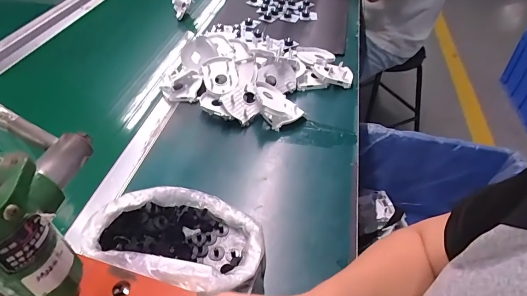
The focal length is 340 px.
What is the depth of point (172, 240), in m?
0.41
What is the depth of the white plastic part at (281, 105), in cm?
63.1
